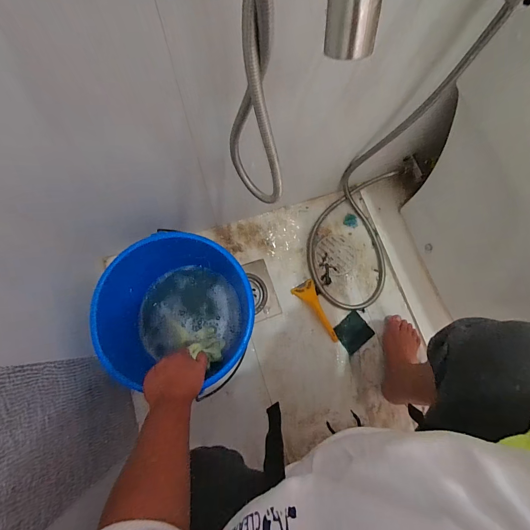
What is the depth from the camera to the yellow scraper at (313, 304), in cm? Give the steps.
Edge pixels: (292, 288), (337, 341)
Actual span across the view ~ 17.3 cm
Span in pixels = sqrt((337 - 292)**2 + (341 - 288)**2) = 70 px
Focal length ~ 300 px
Distance = focal length * actual span / span in pixels = 300 * 17.3 / 70 = 74.1 cm
